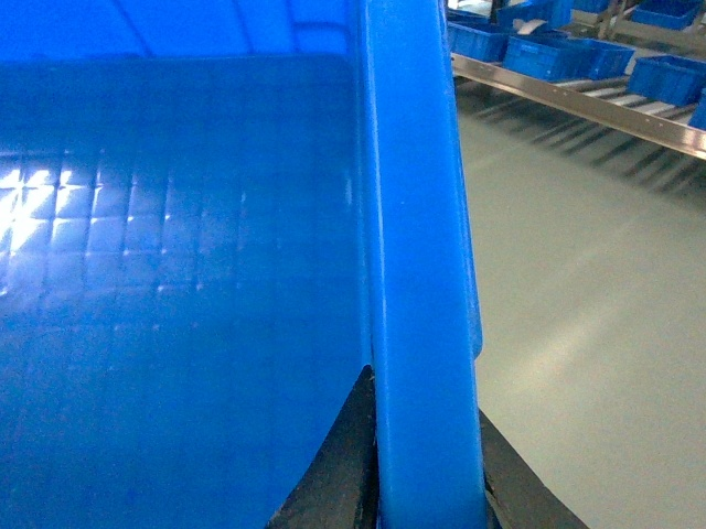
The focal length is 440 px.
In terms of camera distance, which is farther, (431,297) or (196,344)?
(196,344)

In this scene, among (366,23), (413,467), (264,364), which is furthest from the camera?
(264,364)

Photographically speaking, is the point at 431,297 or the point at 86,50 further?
the point at 86,50

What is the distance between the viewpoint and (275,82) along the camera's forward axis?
26.6 centimetres

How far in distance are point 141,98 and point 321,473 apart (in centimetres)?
27.5

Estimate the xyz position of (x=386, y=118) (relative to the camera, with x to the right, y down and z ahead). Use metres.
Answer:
(0.005, -0.028, 0.079)

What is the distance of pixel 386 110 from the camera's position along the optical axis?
8.0 cm

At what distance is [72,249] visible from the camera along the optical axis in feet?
0.800

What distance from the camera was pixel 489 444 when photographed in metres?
0.068

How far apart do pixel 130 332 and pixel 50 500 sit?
0.084 meters

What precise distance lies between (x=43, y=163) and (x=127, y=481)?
188mm

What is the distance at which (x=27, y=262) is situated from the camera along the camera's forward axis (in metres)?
0.243

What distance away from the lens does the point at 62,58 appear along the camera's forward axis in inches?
10.77

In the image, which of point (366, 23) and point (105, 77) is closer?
point (366, 23)

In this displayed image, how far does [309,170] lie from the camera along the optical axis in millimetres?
251

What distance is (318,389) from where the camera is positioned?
21.9 cm

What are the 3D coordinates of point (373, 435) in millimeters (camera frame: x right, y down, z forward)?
(2, 26, 70)

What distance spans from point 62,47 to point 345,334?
0.245m

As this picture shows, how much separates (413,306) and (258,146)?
0.213m

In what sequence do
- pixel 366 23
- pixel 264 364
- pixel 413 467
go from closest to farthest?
1. pixel 413 467
2. pixel 366 23
3. pixel 264 364

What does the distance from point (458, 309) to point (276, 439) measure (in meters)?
0.169

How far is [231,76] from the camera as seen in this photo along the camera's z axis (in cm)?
26.8

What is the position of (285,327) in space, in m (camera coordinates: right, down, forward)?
(-0.038, 0.028, 0.228)
